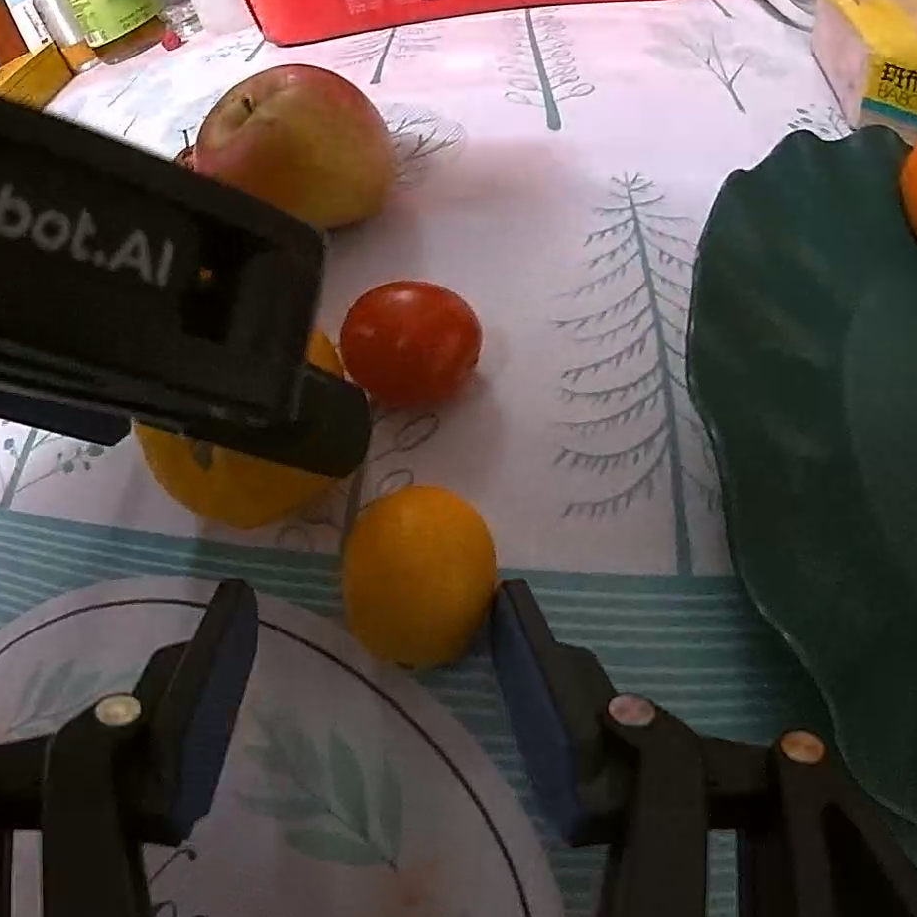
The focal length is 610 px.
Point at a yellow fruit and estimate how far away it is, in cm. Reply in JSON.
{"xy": [416, 556], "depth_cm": 11.1}
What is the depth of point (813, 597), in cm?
9.1
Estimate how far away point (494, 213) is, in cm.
19.7
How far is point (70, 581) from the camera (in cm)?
16.1
